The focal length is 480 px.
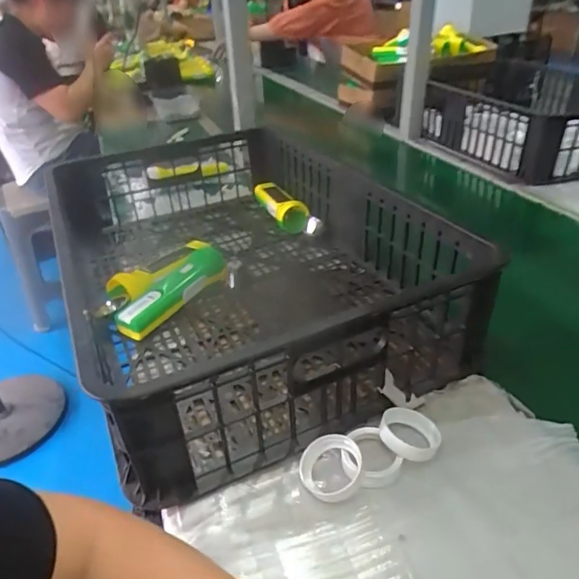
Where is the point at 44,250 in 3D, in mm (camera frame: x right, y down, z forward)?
(-980, -154, 1918)

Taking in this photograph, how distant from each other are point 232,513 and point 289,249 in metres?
0.444

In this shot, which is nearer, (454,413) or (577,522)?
(577,522)

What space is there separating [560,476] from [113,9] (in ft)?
8.748

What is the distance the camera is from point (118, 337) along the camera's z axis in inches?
22.94

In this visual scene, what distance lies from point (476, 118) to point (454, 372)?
2.721 feet

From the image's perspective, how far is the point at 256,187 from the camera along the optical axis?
87.5cm

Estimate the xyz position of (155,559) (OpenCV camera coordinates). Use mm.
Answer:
(-79, 159, 282)

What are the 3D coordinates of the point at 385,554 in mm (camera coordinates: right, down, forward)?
(72, 198, 358)

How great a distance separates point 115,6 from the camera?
7.660 ft

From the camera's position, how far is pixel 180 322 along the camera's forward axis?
1.963 ft

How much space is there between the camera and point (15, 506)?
0.263 m

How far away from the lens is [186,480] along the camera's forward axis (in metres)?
0.402

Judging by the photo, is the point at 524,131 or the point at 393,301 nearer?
the point at 393,301

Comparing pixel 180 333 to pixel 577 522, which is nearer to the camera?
pixel 577 522

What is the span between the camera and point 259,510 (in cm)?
39.0

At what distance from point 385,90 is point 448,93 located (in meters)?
0.358

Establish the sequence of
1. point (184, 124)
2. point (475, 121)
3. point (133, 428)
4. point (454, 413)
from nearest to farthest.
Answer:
point (133, 428) → point (454, 413) → point (475, 121) → point (184, 124)

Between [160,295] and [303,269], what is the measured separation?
0.220 metres

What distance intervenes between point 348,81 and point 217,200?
713mm

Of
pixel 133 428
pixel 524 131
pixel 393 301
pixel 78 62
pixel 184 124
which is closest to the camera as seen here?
pixel 133 428

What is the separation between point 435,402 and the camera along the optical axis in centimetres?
47.7

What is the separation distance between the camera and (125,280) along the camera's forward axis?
0.594 meters
